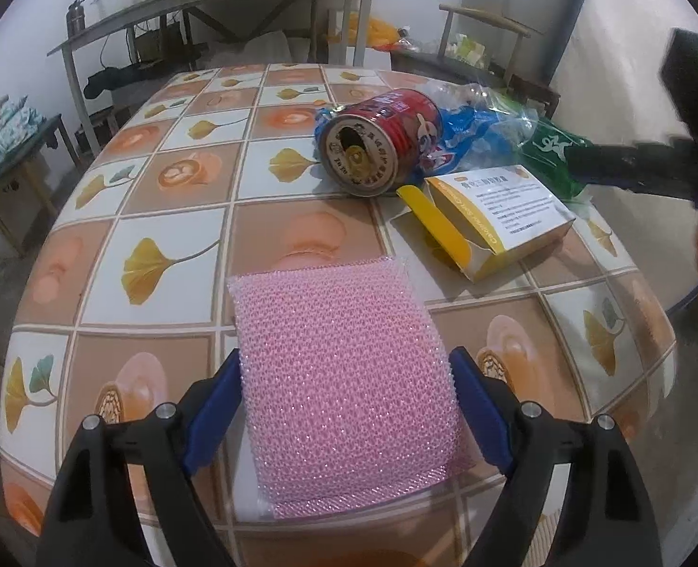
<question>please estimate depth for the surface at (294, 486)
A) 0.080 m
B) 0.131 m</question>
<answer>A)</answer>
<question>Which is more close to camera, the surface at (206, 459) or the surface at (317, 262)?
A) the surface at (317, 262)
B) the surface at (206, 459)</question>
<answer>B)</answer>
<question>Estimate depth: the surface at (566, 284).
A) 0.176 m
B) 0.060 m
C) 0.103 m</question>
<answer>A)</answer>
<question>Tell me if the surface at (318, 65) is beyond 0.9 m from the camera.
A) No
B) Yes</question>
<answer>A)</answer>
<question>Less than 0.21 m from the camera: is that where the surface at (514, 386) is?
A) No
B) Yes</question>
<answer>B)</answer>
